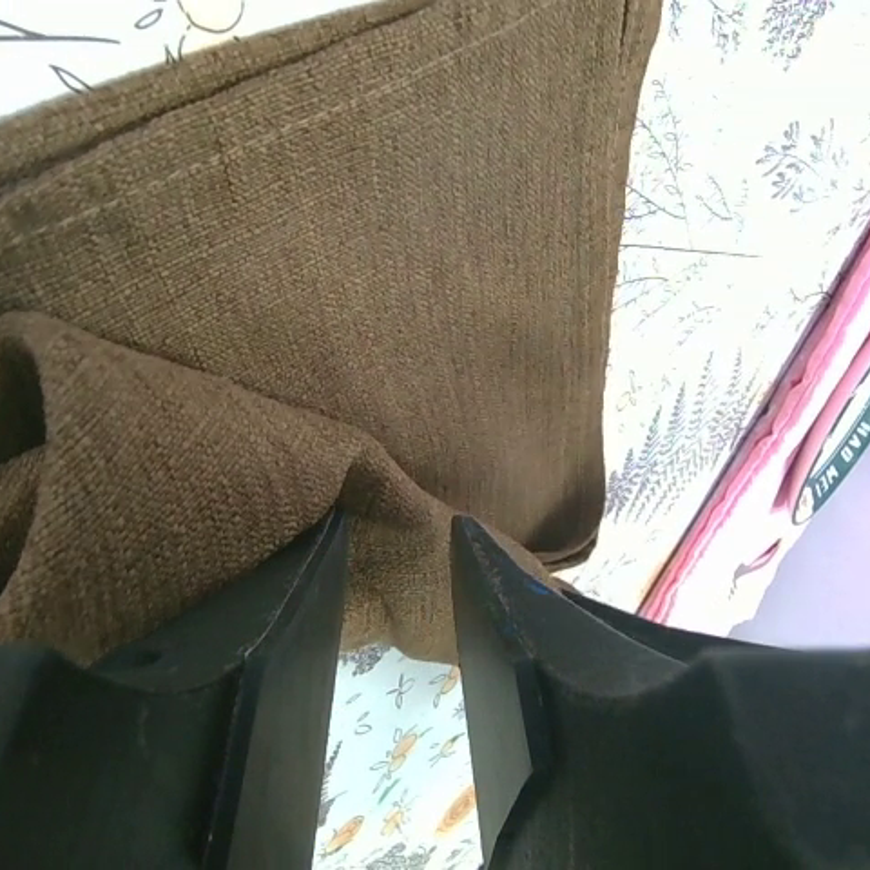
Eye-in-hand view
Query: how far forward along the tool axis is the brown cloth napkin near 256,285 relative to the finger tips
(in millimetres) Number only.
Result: 18
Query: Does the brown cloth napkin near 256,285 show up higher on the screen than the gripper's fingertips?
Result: yes
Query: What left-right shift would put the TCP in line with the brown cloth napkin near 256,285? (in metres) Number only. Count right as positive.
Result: -0.024
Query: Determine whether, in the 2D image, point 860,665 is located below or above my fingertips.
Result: below
